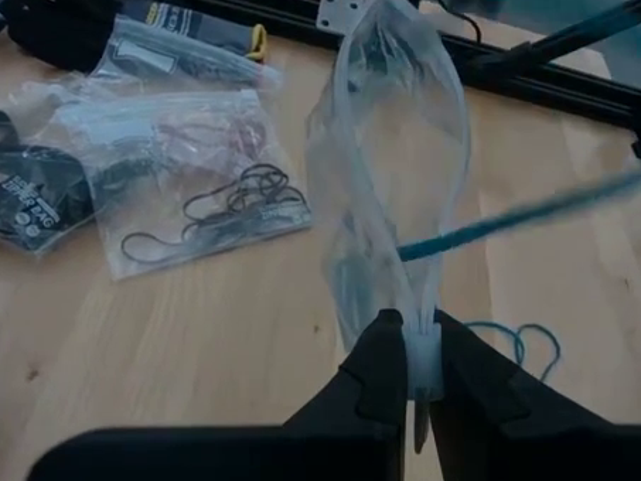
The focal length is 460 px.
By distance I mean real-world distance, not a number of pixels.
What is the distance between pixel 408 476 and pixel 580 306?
225mm

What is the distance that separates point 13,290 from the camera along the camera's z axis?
1.060ft

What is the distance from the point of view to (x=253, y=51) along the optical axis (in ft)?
1.58

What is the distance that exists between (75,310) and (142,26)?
28.5cm

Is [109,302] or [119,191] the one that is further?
[119,191]

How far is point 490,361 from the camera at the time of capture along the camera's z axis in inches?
2.89

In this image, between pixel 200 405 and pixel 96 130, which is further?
pixel 96 130

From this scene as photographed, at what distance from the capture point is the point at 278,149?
43.0 cm

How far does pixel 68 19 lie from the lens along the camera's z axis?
1.510ft

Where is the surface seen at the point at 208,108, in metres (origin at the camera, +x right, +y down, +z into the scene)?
(-0.099, -0.119, 0.428)

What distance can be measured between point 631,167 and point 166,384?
1.829 feet

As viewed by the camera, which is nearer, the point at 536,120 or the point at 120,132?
the point at 120,132

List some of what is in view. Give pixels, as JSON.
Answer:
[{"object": "bag", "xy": [411, 348]}]

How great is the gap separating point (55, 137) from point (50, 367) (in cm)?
17.2

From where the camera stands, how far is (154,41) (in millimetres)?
454

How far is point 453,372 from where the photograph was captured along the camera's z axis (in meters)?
0.07

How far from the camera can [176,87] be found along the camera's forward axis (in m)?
0.44

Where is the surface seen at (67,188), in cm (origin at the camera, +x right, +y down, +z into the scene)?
(-17.1, -3.5, 33.5)
